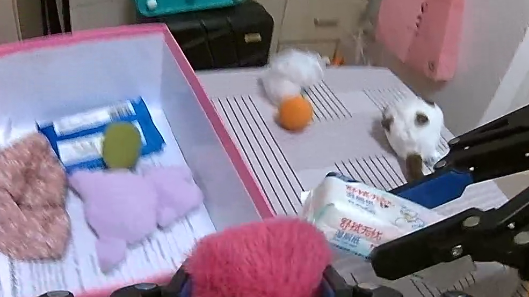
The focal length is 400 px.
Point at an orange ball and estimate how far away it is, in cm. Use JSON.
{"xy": [295, 112], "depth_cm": 46.0}
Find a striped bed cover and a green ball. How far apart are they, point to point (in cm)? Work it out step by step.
Striped bed cover: pixel (356, 101), depth ≈ 55.1 cm
Green ball: pixel (121, 144), depth ≈ 35.8 cm
Offset in the image plane ≈ 28.0 cm
Depth offset = 55.1 - 35.8 = 19.3 cm
Total distance = √(offset in the image plane² + depth offset²) = √(28.0² + 19.3²) = 34.0 cm
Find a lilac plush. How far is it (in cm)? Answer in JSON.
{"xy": [136, 203], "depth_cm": 32.2}
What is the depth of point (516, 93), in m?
0.913
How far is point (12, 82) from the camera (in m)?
0.359
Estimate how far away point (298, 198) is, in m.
0.403
